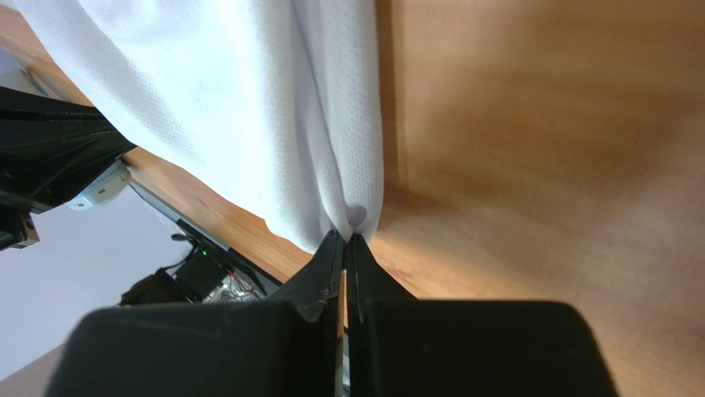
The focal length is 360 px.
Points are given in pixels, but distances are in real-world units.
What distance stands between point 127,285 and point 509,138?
0.909m

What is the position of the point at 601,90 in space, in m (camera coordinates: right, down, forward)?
(0.043, -0.018, 0.060)

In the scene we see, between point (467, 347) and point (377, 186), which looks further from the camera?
point (377, 186)

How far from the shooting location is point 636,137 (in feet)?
0.204

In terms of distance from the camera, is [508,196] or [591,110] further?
[508,196]

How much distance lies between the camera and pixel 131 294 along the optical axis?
0.474m

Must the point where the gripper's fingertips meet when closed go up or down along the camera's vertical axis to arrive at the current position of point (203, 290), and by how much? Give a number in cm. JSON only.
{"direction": "down", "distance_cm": 12.0}

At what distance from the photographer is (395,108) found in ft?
0.311

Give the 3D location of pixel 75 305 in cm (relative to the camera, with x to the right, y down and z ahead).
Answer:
(-55.0, 21.7, 70.8)

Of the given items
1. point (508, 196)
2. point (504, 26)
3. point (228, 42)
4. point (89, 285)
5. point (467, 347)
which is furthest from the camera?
point (89, 285)

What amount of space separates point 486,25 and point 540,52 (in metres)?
0.011

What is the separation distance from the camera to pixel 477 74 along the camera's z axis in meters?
0.072

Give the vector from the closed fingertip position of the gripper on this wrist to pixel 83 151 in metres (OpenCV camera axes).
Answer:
(-0.156, -0.044, 0.059)

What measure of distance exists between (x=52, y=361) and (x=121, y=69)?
0.827 meters

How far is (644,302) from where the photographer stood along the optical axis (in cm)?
8.9

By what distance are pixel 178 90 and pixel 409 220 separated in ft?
0.372

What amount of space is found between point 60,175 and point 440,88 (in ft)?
0.780

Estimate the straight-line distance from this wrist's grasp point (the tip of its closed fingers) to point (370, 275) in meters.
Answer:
0.055

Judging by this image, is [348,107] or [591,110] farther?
[348,107]

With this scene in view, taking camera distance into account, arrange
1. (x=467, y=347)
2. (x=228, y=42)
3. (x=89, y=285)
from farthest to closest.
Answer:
(x=89, y=285)
(x=228, y=42)
(x=467, y=347)

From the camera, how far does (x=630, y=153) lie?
65mm

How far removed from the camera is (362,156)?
0.109 meters

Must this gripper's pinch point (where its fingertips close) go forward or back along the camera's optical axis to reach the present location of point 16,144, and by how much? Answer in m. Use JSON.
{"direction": "forward", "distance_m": 0.022}

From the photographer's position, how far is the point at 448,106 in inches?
3.26

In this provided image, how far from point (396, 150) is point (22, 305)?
32.59 inches

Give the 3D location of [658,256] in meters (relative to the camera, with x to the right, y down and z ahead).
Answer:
(0.068, 0.013, 0.077)

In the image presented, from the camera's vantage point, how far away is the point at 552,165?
77 millimetres
